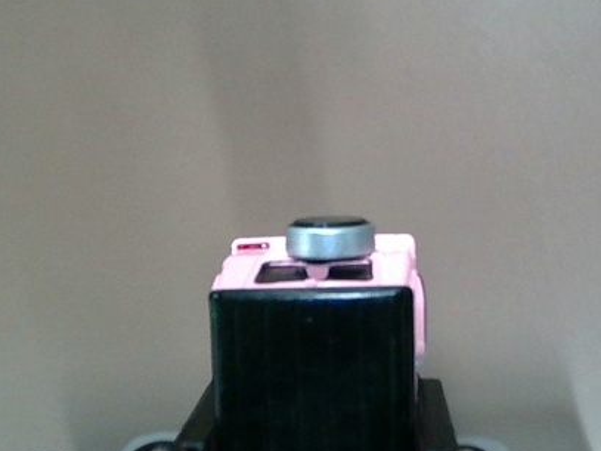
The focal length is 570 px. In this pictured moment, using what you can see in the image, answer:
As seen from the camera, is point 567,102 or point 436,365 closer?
point 567,102

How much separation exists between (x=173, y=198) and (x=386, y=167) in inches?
5.35

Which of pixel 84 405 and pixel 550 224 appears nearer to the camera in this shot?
pixel 550 224

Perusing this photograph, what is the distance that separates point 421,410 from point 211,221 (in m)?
0.252

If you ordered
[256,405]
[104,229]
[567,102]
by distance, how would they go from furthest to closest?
[104,229], [567,102], [256,405]

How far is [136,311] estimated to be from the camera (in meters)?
0.390

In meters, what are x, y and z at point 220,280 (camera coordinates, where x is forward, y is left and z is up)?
(0.132, 0.017, -0.012)

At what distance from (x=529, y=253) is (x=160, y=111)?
0.240 meters

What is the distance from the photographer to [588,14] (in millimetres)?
294

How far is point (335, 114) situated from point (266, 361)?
9.25 inches

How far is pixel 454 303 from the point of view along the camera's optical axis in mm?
339

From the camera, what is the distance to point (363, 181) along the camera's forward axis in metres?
0.340

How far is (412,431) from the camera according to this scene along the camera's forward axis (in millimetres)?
123

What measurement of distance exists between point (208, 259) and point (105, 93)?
12.2cm

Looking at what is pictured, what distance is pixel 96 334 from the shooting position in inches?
15.76

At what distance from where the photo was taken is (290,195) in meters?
0.353

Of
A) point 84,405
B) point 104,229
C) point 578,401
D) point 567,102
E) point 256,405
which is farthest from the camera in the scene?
point 84,405

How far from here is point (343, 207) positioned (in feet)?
1.134

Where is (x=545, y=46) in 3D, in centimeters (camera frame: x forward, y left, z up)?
(30.3, -13.7, 10.0)

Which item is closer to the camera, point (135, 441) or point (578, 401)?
point (578, 401)

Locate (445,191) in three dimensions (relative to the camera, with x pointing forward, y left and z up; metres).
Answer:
(0.329, -0.085, 0.020)

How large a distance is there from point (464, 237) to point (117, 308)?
9.04 inches

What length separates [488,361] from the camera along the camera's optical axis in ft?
1.115
